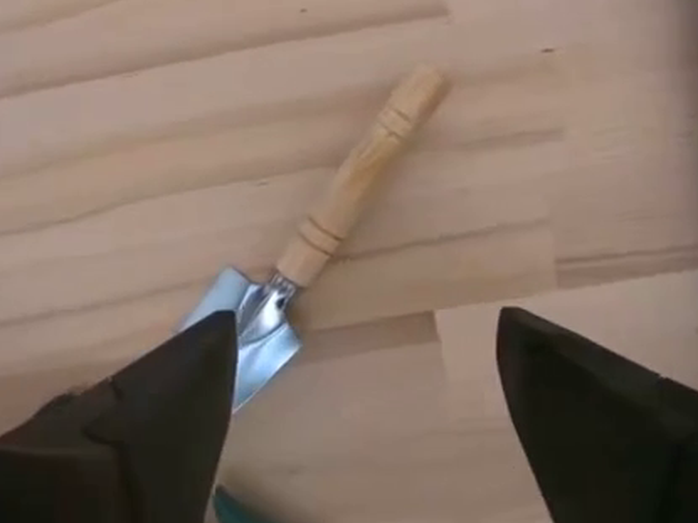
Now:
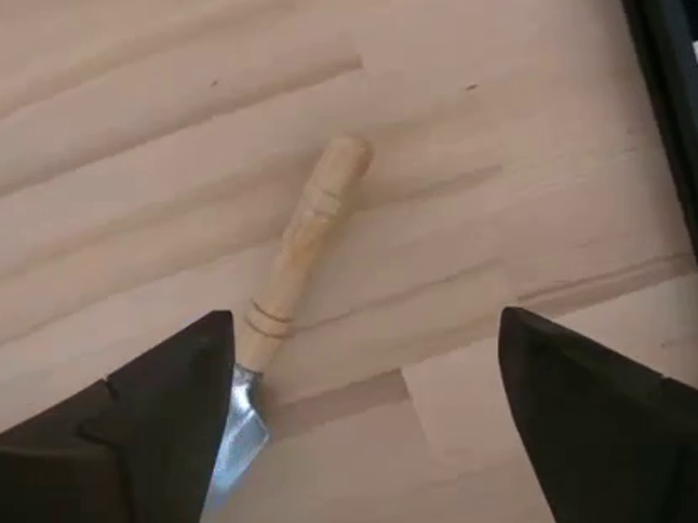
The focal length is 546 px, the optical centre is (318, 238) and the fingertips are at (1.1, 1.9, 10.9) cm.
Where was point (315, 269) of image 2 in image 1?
[370, 197]
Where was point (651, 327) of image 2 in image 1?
[687, 311]
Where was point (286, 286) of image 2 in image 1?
[342, 205]
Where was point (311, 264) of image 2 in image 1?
[368, 190]
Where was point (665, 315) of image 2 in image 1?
out of view
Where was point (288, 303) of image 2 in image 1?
[341, 222]
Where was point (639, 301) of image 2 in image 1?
[678, 284]
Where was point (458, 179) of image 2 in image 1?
[519, 136]
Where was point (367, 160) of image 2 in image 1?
[443, 93]
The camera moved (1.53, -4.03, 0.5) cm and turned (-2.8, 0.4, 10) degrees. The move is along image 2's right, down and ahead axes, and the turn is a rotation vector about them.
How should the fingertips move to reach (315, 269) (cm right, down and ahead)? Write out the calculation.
Match in image 1: (370, 197)
Lens distortion: small
With the camera's turn undone = (370, 197) rotated by (2.8, -0.4, -10) degrees = (356, 162)
Disparity in y = 162 - 269 = -107 px
Pixels from centre = 162 - 238 = -76 px
Depth = (focal length · move down - pixels from centre · move ahead) / disparity = (546 · (-4.03) - (-76) · 0.5) / (-107) = (-2200.38 - (-38)) / (-107) = -2162.38 / (-107) = 20.2 cm
Right of the camera = (x - centre x) · depth / focal length = (315 - 318) · 20.2 / 546 = -0.1 cm
Down from the camera = (y - centre y) · depth / focal length = (269 - 238) · 20.2 / 546 = 1.1 cm
From the fingertips = (right, down, depth) - fingertips = (-0.1, 1.1, 20.2) - (1.1, 1.9, 10.9) = (-1.2, -0.8, 9.3) cm
Between the fingers? no
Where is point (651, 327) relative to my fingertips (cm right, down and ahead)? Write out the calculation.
Match in image 1: (687, 311)
Lens distortion: small
With the camera's turn undone = (687, 311) rotated by (2.8, -0.4, -10) degrees = (685, 220)
Disparity in y = 220 - 327 = -107 px
Pixels from centre = 220 - 238 = -18 px
Depth = (focal length · move down - pixels from centre · move ahead) / disparity = (546 · (-4.03) - (-18) · 0.5) / (-107) = (-2200.38 - (-9)) / (-107) = -2191.38 / (-107) = 20.5 cm
Right of the camera ≈ 12.7 cm
Down from the camera ≈ 3.4 cm
From the fingertips = (right, down, depth) - fingertips = (12.7, 3.4, 20.5) - (1.1, 1.9, 10.9) = (11.6, 1.5, 9.6) cm
Between the fingers? no
